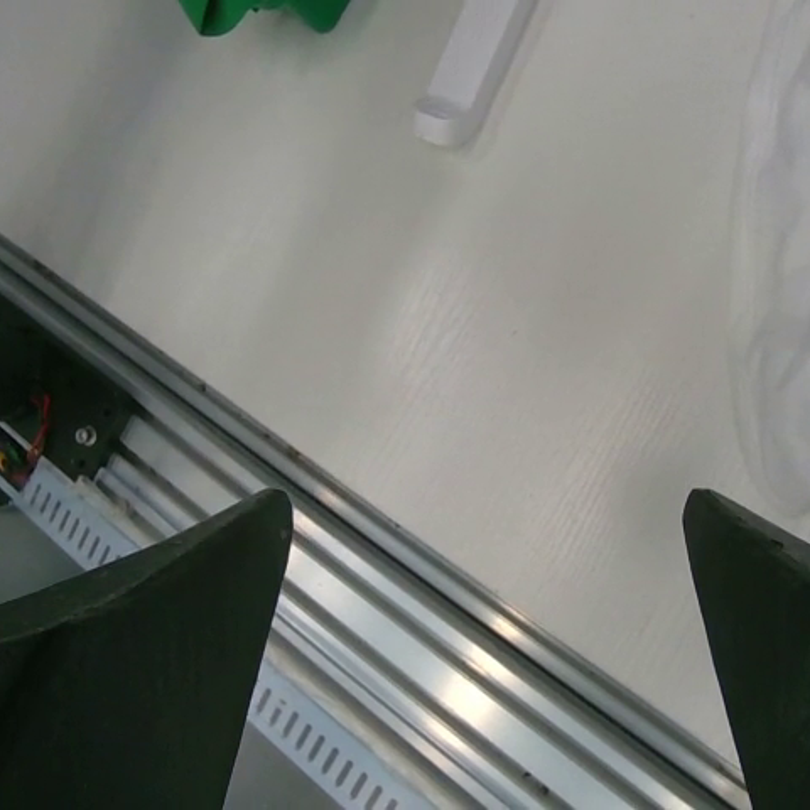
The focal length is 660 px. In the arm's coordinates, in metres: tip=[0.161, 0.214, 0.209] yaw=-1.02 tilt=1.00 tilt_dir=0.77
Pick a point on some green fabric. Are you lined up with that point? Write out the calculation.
Green fabric: at (208, 24)
Going straight down, the gripper lands at: (616, 485)
Offset right in the picture ≈ -0.215 m
Offset up in the picture ≈ 0.253 m
Picture right, in the arm's axes = (cos(yaw), sin(yaw)) = (cos(-1.02), sin(-1.02)) = (0.523, -0.852)
Picture up, in the arm's axes = (-sin(yaw), cos(yaw)) = (0.852, 0.523)
Move = offset right × picture right + offset up × picture up = -0.215 × (0.523, -0.852) + 0.253 × (0.852, 0.523) = (0.103, 0.315) m
New position = tip + move = (0.161, 0.214) + (0.103, 0.315) = (0.264, 0.529) m
Distance to move = √(0.103² + 0.315²) = 0.331 m
Lined up (within 0.02 m)? 0.331 ≥ 0.02, so no
